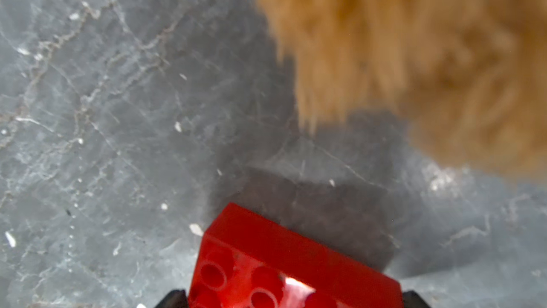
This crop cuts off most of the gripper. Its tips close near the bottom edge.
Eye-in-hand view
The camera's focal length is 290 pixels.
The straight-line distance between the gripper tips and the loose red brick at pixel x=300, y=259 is 1.5 centimetres.
